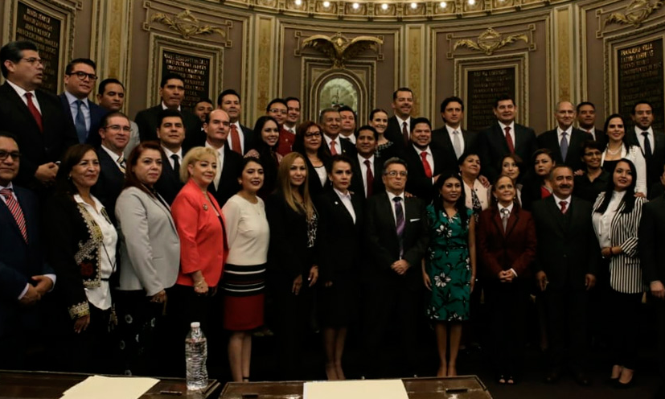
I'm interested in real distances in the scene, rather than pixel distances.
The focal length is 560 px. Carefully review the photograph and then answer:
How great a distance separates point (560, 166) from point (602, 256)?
72 centimetres

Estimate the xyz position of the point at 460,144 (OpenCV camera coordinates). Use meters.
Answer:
(1.14, -0.49, 4.91)

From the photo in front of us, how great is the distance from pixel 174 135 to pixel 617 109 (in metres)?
6.71

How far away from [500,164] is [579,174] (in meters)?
0.66

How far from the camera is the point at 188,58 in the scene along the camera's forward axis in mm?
8839

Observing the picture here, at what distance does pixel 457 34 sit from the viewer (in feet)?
30.7

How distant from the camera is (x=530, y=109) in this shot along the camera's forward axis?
8874mm

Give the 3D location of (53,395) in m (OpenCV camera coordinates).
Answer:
(-0.76, 0.54, 1.53)

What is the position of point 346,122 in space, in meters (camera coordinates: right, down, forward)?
(0.12, -0.65, 4.73)

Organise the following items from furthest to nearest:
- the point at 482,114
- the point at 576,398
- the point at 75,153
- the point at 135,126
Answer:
the point at 482,114 → the point at 135,126 → the point at 576,398 → the point at 75,153

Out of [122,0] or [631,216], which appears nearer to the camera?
[631,216]

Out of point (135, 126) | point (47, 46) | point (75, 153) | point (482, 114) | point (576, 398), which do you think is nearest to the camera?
point (75, 153)

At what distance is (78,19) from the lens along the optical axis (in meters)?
7.66

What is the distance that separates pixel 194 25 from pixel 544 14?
18.1 feet

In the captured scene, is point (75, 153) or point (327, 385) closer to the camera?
point (327, 385)

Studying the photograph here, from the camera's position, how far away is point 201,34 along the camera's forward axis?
8959 mm

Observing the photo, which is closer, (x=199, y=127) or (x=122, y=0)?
(x=199, y=127)

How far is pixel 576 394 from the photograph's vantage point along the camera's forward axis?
3.65 meters

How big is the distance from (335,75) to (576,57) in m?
3.84

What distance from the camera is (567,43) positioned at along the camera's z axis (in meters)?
8.52

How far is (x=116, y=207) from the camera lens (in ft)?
9.88

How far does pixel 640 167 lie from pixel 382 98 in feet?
17.9

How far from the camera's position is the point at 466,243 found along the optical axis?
3978mm
